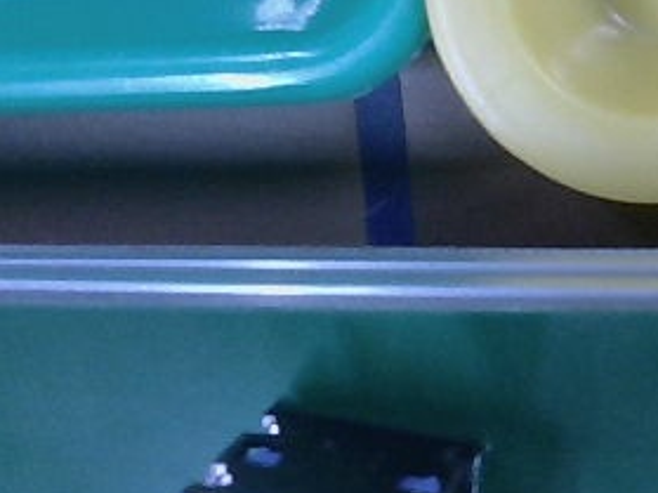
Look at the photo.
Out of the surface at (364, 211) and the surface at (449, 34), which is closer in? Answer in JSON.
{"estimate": "surface at (449, 34)"}
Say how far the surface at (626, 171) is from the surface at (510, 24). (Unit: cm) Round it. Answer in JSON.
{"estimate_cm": 3}
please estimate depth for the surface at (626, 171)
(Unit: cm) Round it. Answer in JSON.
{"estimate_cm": 17}
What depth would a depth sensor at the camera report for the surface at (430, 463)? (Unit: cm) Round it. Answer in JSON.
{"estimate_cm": 20}
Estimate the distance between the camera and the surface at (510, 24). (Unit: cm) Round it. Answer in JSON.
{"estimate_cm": 18}
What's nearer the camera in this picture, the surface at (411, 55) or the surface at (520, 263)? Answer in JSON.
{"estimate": "surface at (520, 263)"}
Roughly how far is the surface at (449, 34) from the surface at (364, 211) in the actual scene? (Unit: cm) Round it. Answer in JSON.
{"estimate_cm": 6}
